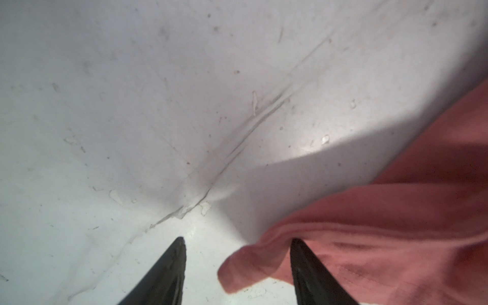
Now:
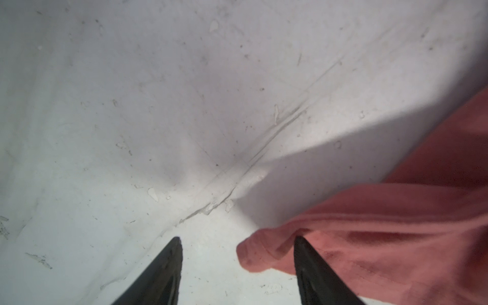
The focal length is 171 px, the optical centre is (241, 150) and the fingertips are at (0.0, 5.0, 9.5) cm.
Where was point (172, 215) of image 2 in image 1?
[141, 220]
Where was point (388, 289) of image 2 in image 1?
[376, 292]
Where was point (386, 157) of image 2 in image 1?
[379, 153]
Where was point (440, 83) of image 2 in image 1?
[443, 67]
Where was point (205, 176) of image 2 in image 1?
[175, 175]
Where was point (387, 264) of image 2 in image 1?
[376, 267]
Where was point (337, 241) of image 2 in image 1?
[323, 245]
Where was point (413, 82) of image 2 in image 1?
[413, 65]
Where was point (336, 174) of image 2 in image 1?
[323, 172]
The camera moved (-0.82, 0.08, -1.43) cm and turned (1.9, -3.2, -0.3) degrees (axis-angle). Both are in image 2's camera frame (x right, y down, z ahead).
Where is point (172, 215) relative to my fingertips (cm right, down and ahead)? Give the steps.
Match in image 1: (141, 220)
Lens distortion: small
With the camera's turn undone = (141, 220) rotated by (-1.9, 3.2, 0.3) degrees = (152, 224)
Disparity in x = 152 − 172 = -20 px
Pixels from centre = 152 − 241 = -89 px
Depth = (focal length × move right − pixels from centre × move ahead) / disparity = (171 × (-0.82) − (-89) × (-1.43)) / (-20) = (-140.22 − 127.27) / (-20) = -267.49 / (-20) = 13.4 cm
Right of the camera ≈ -5.3 cm
Down from the camera ≈ 4.8 cm
Offset = (right, down, depth) − fingertips = (-5.3, 4.8, 13.4) − (0.0, 5.0, 9.5) = (-5.3, -0.2, 3.9) cm
Would the fingertips close on that exact spot? no
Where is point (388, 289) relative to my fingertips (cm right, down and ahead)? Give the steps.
Match in image 1: (376, 292)
Lens distortion: small
With the camera's turn undone = (376, 292) rotated by (-1.9, 3.2, 0.3) degrees = (396, 310)
Disparity in y = 310 − 289 = 21 px
Pixels from centre = 310 − 150 = 160 px
Depth = (focal length × move down − pixels from centre × move ahead) / disparity = (171 × 0.08 − 160 × (-1.43)) / 21 = (13.68 − (-228.8)) / 21 = 242.48 / 21 = 11.5 cm
Right of the camera ≈ 9.9 cm
Down from the camera ≈ 8.8 cm
Offset = (right, down, depth) − fingertips = (9.9, 8.8, 11.5) − (0.0, 5.0, 9.5) = (9.9, 3.8, 2.0) cm
Would the fingertips close on that exact spot? no
